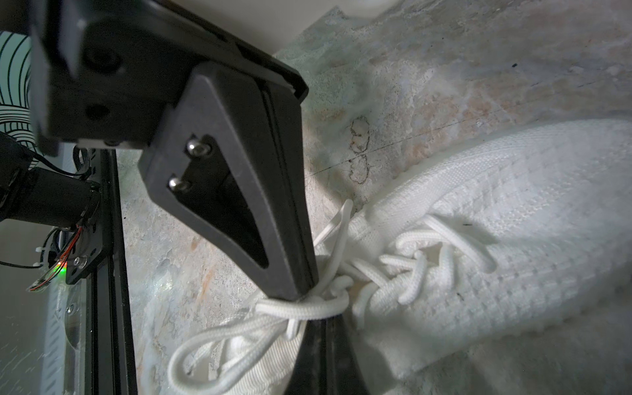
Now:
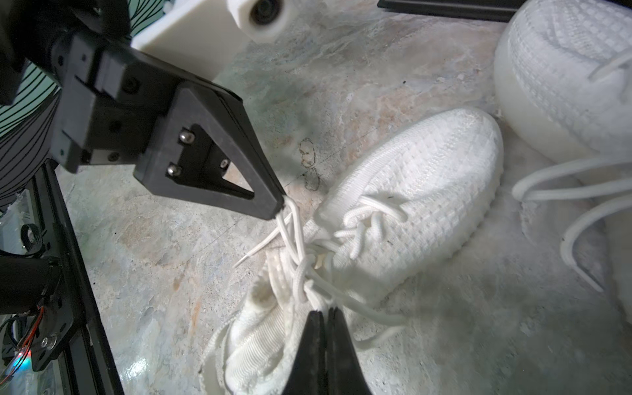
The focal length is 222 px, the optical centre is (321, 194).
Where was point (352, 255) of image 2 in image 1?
[401, 299]
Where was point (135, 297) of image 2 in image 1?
[156, 244]
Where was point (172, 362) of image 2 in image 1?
[177, 322]
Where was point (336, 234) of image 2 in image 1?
[383, 258]
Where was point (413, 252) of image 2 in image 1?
[493, 319]
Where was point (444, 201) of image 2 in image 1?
[564, 261]
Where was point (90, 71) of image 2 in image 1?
moved
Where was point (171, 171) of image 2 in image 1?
moved
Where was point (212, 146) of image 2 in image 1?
moved
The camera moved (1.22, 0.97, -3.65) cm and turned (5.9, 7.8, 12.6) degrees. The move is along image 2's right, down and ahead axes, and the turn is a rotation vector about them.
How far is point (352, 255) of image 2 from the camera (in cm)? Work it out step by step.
Same point in image 1: (401, 299)
Lens distortion: small, but non-square pixels can throw off triangulation
Depth by eye: about 12.9 cm
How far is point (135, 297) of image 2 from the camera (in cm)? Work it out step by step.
Same point in image 1: (156, 244)
Lens distortion: small, but non-square pixels can throw off triangulation
Depth by eye: about 24.8 cm
